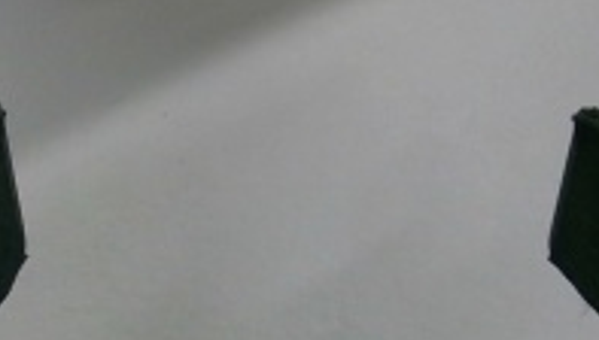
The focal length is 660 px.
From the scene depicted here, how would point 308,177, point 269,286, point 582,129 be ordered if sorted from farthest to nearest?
point 308,177 > point 269,286 > point 582,129

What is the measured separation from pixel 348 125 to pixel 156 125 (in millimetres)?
60

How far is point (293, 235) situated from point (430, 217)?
1.53 inches

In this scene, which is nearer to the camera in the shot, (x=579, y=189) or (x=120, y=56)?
(x=579, y=189)

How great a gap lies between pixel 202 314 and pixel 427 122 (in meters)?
0.091

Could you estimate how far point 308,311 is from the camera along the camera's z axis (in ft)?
0.560

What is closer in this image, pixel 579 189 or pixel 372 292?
pixel 579 189

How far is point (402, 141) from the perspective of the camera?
0.669 feet

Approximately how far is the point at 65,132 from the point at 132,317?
2.71 inches

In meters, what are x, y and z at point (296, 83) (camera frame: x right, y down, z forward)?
(-0.001, -0.028, 0.217)

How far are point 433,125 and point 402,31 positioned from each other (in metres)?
0.042

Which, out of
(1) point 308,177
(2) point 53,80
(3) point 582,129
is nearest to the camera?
(3) point 582,129

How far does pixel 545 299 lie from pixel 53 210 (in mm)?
137

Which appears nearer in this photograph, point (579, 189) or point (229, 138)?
point (579, 189)

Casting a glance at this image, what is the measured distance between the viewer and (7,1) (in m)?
0.239

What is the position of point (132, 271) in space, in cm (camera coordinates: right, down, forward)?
(-4.6, 2.8, 17.6)

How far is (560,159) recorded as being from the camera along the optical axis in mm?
201

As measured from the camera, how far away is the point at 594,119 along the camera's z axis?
3.79 inches

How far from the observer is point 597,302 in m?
0.095

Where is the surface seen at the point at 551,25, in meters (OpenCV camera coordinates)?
(0.085, -0.049, 0.234)

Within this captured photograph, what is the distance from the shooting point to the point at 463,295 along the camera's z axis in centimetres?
17.4

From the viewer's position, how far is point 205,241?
182 millimetres

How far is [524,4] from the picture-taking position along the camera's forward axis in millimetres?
240
